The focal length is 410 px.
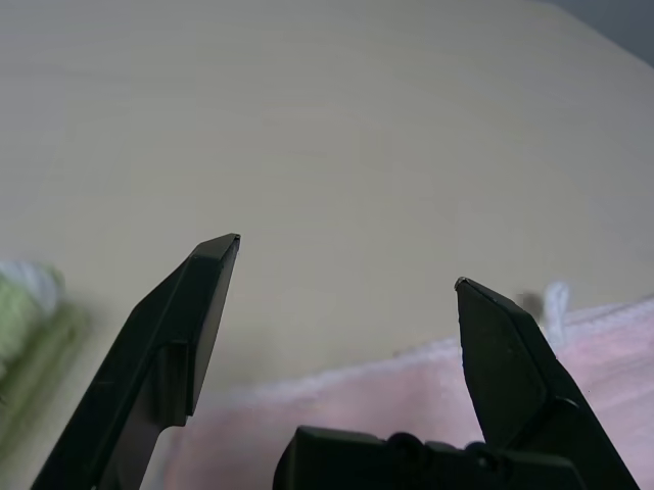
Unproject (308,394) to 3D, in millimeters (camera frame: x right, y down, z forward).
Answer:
(-9, 68, 187)

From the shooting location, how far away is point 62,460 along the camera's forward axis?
0.06 meters

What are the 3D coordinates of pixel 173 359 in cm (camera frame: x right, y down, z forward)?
(-3.0, 2.2, 7.8)

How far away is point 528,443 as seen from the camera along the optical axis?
0.281ft

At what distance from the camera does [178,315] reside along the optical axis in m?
0.08

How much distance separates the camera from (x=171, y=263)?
21.9 cm

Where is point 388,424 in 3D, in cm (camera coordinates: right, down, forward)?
(2.8, 8.0, 18.2)

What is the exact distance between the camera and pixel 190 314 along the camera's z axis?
83 mm

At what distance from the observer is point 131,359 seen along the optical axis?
72 millimetres

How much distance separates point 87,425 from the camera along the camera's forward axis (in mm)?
60

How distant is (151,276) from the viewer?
0.21 m

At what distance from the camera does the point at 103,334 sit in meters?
0.19
